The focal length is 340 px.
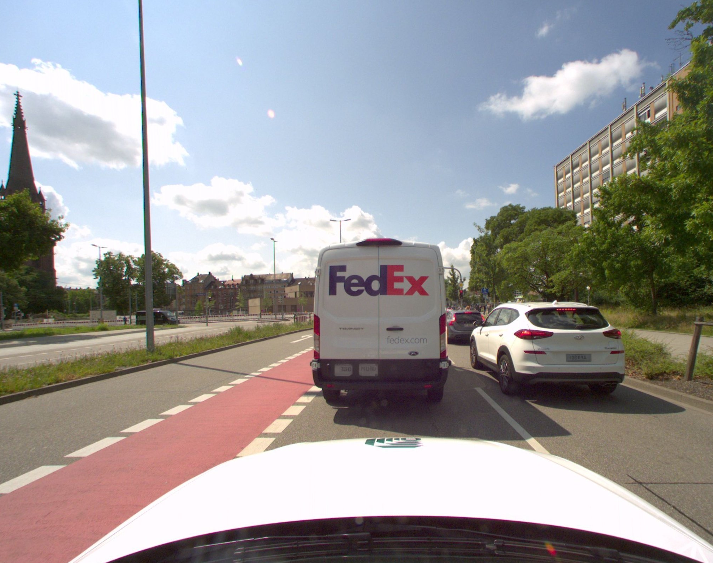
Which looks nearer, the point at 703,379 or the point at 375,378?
the point at 375,378

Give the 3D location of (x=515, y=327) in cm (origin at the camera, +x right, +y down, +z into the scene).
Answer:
(278, 78, 569)

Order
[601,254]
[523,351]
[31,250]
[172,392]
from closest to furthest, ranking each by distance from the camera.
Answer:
[523,351] < [172,392] < [601,254] < [31,250]

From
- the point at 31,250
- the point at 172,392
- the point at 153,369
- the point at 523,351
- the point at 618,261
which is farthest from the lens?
the point at 31,250

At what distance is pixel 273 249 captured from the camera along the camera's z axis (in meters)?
55.3

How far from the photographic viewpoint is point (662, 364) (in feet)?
20.1

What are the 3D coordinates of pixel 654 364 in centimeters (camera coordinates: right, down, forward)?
(603, 163, 626)

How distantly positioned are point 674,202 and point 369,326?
5567mm

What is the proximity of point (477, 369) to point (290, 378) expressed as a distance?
14.9ft

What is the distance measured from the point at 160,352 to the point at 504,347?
9781 millimetres

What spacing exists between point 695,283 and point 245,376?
31922mm

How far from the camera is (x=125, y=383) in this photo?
25.2 ft

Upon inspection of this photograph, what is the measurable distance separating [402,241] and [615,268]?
15316mm

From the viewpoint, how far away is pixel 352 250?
5.11m

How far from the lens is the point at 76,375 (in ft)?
26.1

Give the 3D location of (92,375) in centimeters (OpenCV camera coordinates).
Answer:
(-577, 208, 804)

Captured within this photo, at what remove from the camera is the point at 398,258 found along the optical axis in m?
4.94

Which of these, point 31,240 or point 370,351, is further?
point 31,240

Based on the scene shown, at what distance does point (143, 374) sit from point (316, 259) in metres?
6.34

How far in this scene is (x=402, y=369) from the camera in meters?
4.69

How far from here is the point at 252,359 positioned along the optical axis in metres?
10.7

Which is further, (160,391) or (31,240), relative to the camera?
(31,240)

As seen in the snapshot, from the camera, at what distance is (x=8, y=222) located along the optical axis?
24.8 metres
